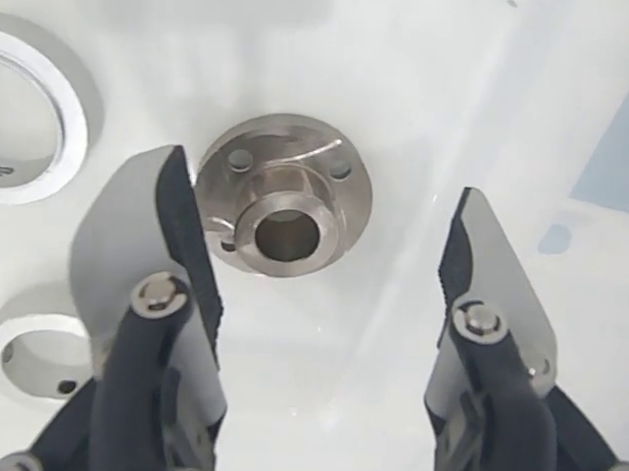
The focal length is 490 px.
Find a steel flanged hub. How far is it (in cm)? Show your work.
Pixel: (283, 206)
Opposite edges: (263, 116), (305, 274)
Apparent size = sqrt((305 - 263)^2 + (274 - 116)^2) = 163 px
Physical size: about 4.9 cm
Distance = focal length * physical size / apparent size = 490 * 4.9 / 163 = 14.7 cm
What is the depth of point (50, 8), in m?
0.124
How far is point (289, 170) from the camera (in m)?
0.142
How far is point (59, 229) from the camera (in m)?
0.156
